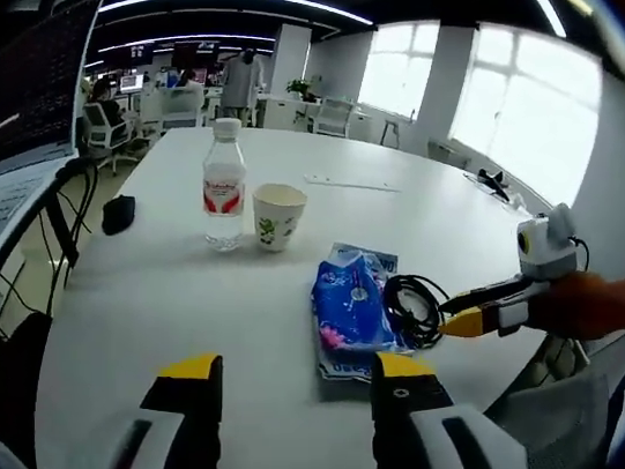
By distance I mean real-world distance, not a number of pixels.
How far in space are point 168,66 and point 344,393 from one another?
11.928ft

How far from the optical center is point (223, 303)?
0.836 ft

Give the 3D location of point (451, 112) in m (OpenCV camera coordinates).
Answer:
(1.757, -1.552, 2.432)

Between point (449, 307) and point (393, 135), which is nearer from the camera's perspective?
point (449, 307)

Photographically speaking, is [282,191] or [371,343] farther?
[282,191]

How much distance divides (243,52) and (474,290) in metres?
2.895

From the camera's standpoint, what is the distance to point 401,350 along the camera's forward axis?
0.209 metres

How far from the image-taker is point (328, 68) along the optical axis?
16.405 ft

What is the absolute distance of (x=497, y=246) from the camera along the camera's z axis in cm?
57.2

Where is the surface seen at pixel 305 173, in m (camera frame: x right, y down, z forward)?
(-0.017, -0.160, 0.629)

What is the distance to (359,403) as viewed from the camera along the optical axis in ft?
0.622

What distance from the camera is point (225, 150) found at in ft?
0.830

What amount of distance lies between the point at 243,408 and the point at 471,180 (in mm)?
1673

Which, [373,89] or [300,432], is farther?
[373,89]

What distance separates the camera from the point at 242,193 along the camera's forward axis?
0.940 feet

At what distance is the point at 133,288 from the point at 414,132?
3.651m

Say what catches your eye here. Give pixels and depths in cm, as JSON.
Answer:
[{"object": "big round white table", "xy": [267, 311], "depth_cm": 26.0}]

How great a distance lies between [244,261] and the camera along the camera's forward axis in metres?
0.318
